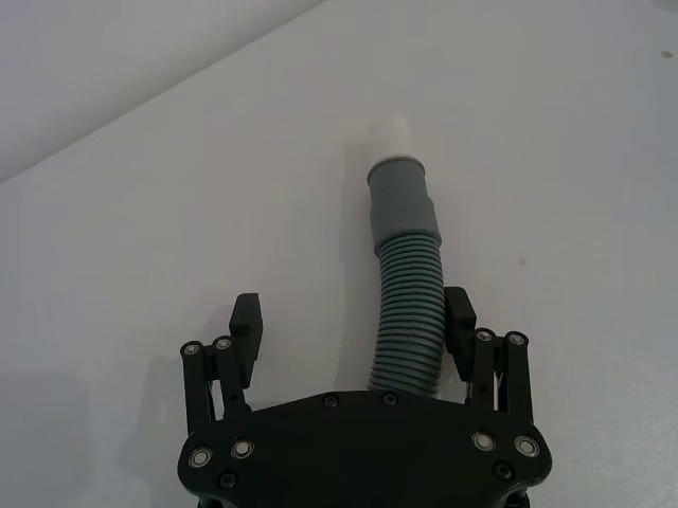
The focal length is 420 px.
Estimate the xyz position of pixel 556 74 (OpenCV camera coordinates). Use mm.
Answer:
(127, -105, 240)

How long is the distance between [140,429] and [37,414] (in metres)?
0.047

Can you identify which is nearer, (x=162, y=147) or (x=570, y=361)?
(x=570, y=361)

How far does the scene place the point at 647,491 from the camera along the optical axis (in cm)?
14.2

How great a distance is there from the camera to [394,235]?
161mm

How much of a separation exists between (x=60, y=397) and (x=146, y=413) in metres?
0.041

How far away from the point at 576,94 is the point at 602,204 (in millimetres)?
75

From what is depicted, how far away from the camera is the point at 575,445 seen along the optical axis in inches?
5.90

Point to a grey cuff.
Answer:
(402, 206)

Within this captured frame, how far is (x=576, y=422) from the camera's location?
154 mm

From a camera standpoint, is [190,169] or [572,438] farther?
[190,169]

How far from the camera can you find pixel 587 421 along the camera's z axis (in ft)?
0.505

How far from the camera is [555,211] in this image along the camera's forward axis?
19.5 centimetres

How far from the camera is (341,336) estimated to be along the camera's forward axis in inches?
7.11

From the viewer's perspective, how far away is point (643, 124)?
0.222m

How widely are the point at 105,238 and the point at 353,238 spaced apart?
13.0cm

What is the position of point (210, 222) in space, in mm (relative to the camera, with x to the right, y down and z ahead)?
(-66, -17, 214)
